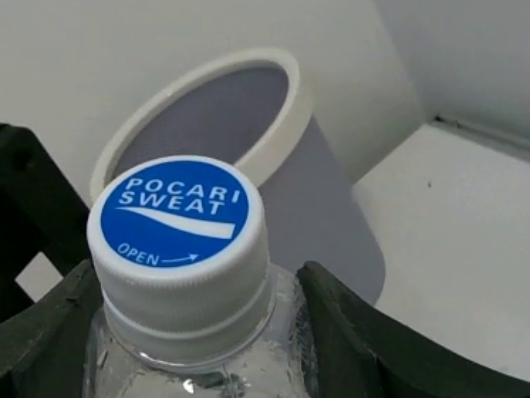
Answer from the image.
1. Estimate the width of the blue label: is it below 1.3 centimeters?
No.
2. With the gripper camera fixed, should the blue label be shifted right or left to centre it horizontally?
right
